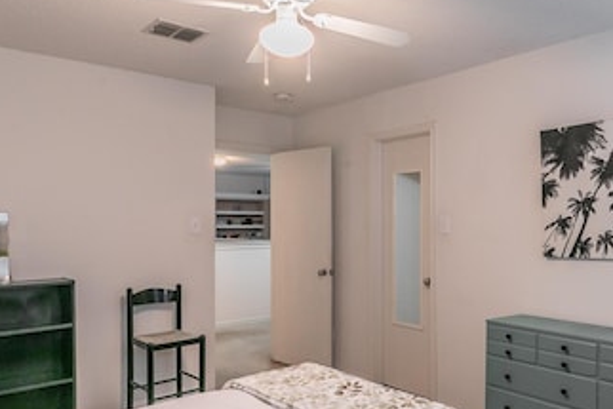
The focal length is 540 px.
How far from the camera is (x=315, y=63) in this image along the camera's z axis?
3.56 m

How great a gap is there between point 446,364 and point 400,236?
3.35 ft

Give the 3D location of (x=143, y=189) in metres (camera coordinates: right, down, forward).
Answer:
(-1.09, -0.10, 3.87)

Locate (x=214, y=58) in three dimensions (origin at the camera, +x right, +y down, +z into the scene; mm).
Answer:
(-550, -902, 3490)

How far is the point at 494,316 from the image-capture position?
11.0 ft

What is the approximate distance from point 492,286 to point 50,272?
2766 millimetres

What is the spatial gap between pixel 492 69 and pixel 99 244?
9.14 ft

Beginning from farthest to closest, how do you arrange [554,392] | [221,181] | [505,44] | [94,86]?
[221,181] > [94,86] > [505,44] > [554,392]

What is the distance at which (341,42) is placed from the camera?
3.15m

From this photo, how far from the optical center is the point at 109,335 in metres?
3.70

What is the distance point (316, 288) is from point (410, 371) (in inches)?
44.9

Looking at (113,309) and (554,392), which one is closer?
(554,392)

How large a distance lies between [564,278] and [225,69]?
2513 millimetres

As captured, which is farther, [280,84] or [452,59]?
[280,84]

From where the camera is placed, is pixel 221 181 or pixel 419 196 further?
pixel 221 181

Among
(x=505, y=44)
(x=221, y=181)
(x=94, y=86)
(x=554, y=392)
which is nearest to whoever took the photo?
(x=554, y=392)

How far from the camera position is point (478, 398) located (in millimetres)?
3428

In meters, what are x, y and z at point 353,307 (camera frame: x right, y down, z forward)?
(0.41, 0.87, 4.52)

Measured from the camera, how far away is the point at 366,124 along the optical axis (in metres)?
4.41

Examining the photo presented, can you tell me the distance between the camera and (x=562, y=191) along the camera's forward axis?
2.97 meters

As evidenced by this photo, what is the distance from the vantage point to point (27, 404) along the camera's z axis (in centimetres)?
326

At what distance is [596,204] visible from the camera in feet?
9.21

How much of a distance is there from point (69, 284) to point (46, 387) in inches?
23.3
